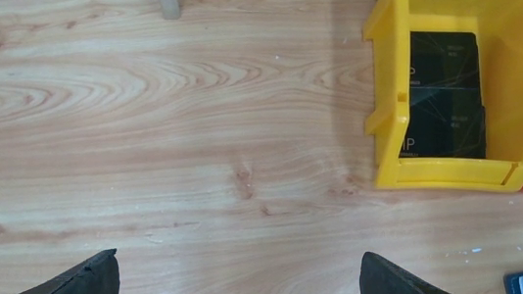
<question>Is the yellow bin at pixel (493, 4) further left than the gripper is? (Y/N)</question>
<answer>N</answer>
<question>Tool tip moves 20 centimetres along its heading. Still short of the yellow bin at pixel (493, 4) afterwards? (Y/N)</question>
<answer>Y</answer>
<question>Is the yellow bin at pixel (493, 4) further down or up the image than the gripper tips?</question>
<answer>up</answer>
